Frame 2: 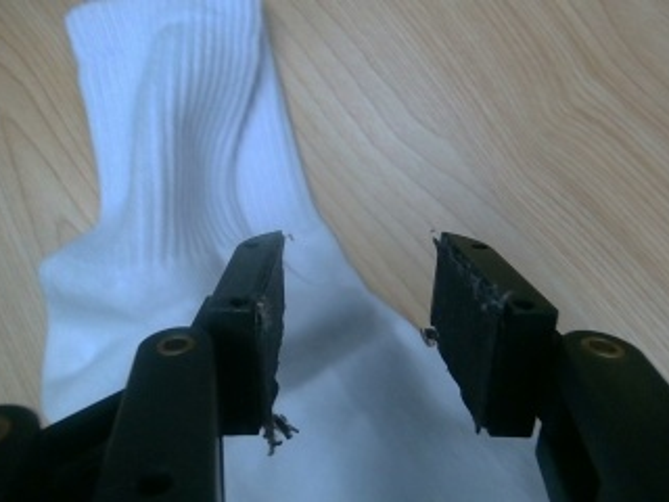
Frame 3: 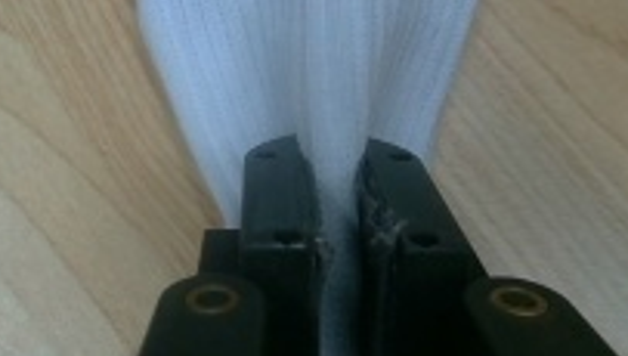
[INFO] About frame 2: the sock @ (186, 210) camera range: 0.142m
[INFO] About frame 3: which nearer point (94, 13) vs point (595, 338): point (595, 338)
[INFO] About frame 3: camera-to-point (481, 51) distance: 0.121m
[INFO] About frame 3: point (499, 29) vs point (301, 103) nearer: point (301, 103)
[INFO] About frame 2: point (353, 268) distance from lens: 0.155m
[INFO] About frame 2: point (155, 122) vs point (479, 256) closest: point (479, 256)
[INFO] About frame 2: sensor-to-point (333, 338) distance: 0.144m
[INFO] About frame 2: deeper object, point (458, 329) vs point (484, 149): point (484, 149)
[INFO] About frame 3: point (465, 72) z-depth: 0.116m
